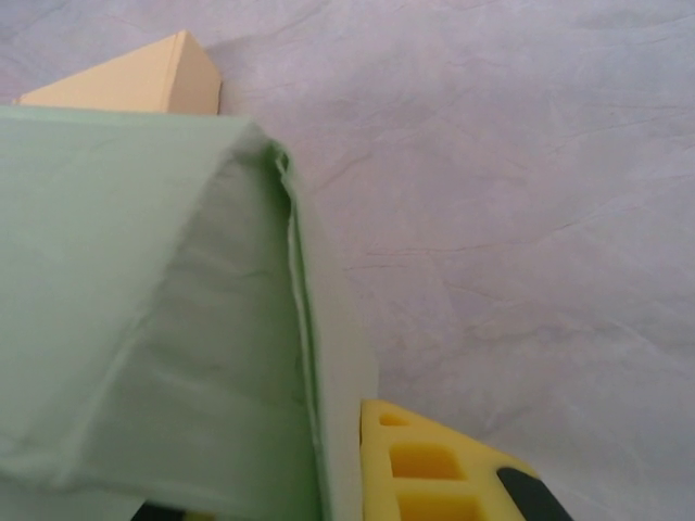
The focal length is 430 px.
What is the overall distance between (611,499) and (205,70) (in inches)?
11.74

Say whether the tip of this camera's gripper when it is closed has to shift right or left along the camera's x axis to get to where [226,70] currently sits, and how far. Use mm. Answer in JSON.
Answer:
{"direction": "left", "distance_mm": 83}

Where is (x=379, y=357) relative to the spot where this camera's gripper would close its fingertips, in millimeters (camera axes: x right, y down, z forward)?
(14, 6, 91)

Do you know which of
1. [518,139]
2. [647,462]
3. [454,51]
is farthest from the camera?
[454,51]

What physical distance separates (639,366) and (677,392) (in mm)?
13

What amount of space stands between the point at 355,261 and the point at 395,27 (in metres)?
0.15

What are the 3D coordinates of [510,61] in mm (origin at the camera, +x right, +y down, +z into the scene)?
(85, -101, 213)

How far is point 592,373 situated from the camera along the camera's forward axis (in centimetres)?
15.3

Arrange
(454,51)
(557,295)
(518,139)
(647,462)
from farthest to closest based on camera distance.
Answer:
1. (454,51)
2. (518,139)
3. (557,295)
4. (647,462)

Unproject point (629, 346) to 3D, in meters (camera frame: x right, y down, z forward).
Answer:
(0.103, 0.030, 0.152)

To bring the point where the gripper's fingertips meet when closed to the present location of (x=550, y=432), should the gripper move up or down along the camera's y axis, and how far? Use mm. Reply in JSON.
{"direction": "down", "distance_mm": 26}

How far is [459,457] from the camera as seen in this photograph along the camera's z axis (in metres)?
0.07

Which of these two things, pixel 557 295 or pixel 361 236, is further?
pixel 361 236

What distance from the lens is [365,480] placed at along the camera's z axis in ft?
0.20

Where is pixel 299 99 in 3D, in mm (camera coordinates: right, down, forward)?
(-26, -99, 259)

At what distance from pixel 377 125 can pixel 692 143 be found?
0.14 meters

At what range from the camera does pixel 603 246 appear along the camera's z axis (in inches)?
6.57

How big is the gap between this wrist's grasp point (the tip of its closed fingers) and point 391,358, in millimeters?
91

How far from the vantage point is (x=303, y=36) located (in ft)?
0.91

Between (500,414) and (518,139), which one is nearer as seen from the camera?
(500,414)

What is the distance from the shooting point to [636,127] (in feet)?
0.59

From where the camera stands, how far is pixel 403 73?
9.30 inches

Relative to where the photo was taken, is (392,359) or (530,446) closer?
(530,446)

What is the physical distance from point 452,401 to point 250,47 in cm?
26.5

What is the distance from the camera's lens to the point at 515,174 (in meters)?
0.19

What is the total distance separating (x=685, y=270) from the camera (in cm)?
15.4

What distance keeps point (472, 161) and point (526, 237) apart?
0.05 meters
